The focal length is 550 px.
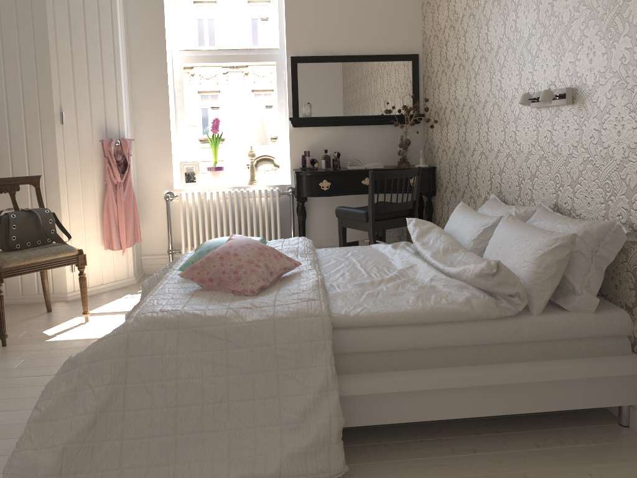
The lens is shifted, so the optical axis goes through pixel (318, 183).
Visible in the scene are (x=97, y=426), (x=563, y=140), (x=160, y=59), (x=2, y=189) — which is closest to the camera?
(x=97, y=426)

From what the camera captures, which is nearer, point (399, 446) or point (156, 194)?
point (399, 446)

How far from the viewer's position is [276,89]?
4718mm

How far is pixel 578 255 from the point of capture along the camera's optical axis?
204 cm

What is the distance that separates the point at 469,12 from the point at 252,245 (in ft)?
7.14

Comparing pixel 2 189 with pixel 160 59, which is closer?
pixel 2 189

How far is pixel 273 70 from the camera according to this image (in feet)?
15.4

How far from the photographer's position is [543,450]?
1.88 meters

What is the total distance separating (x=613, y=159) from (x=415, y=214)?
182cm

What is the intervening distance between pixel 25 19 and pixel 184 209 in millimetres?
1735

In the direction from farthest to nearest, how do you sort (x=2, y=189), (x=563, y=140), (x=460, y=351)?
(x=2, y=189), (x=563, y=140), (x=460, y=351)

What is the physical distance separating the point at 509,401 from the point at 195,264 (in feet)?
4.17

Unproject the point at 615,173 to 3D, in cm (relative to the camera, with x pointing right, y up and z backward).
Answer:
(111, 4, -206)

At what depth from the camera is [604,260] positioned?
202cm

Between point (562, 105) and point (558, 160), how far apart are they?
9.6 inches

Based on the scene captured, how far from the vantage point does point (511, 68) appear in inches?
114

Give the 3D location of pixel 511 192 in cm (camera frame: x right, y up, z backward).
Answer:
(104, -4, -296)

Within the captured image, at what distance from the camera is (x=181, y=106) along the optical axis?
4.65 meters

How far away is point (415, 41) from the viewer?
4.53 meters

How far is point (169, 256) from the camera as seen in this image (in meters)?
4.40

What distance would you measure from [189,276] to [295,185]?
229 cm

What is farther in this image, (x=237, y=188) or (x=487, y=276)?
(x=237, y=188)

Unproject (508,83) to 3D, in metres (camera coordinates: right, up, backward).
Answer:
(1.02, 0.54, -2.94)
